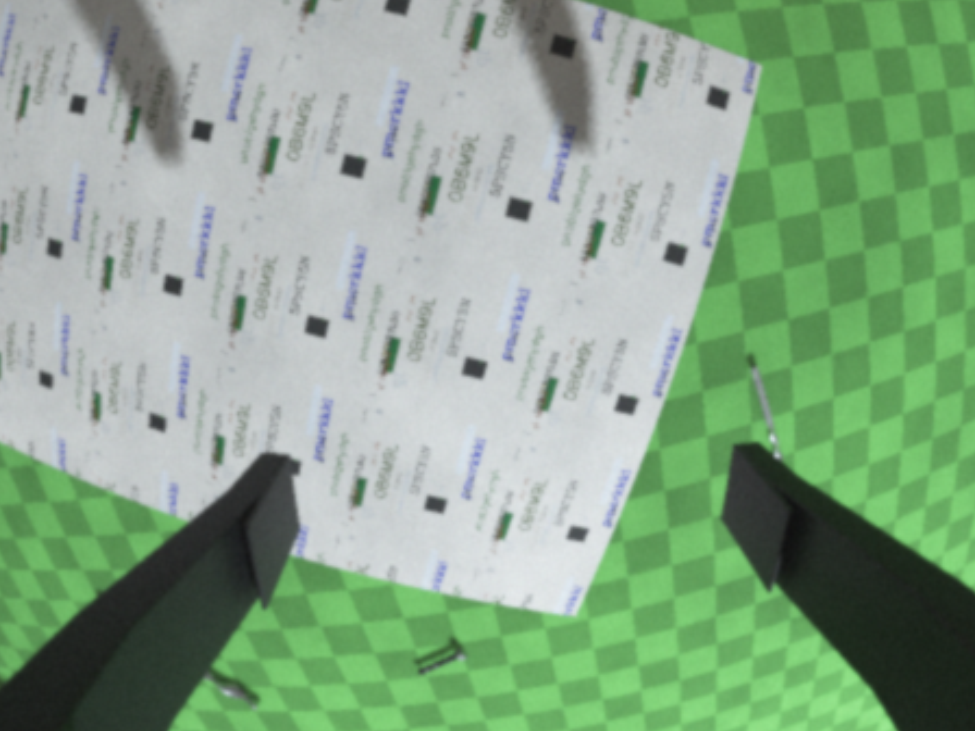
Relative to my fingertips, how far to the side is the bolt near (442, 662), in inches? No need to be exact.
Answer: 1 left
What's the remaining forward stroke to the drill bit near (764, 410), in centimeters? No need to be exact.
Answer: 5
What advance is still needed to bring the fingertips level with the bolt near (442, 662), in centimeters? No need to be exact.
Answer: 5
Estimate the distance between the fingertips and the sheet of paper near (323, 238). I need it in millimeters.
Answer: 98
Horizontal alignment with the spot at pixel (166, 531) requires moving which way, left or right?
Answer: left
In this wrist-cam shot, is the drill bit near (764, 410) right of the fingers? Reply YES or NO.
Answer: YES
